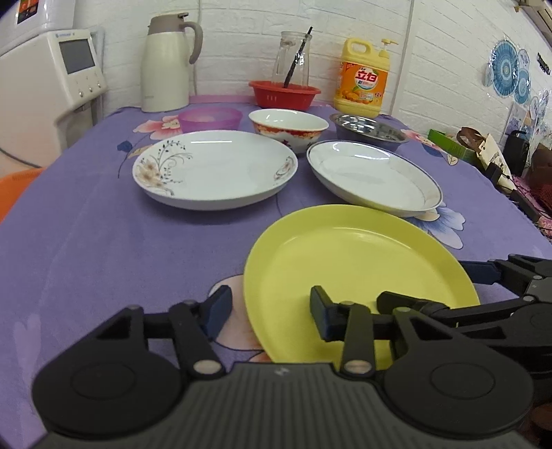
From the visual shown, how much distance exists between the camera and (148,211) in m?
0.221

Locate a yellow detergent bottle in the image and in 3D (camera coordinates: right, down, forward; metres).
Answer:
(364,79), at (0.222, -0.419, 0.606)

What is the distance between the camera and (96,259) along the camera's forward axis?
164 millimetres

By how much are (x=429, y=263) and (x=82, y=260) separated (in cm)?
29.7

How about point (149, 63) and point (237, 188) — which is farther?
point (149, 63)

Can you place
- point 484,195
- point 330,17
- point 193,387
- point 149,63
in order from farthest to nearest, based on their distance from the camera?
point 330,17, point 149,63, point 484,195, point 193,387

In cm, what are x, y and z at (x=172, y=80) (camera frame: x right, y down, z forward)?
(-26.8, -35.5, 49.3)

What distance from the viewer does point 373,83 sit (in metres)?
0.613

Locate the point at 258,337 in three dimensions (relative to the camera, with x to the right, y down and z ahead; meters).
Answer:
(-0.013, 0.055, 0.124)

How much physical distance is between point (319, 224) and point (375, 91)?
611 millimetres

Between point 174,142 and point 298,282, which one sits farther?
point 174,142

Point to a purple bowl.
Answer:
[209, 117]

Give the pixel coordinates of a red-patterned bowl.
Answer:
(288, 124)

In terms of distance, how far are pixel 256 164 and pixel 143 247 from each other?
16.8cm

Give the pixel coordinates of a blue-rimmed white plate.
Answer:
(373,180)

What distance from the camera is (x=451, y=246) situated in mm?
239

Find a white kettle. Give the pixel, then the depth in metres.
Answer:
(167, 62), 0.459 metres

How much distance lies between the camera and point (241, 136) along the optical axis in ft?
1.055

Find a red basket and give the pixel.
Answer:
(285, 93)

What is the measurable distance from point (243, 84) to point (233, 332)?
712 millimetres

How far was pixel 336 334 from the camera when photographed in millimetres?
108

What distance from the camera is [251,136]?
12.58 inches

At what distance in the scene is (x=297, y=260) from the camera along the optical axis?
194mm
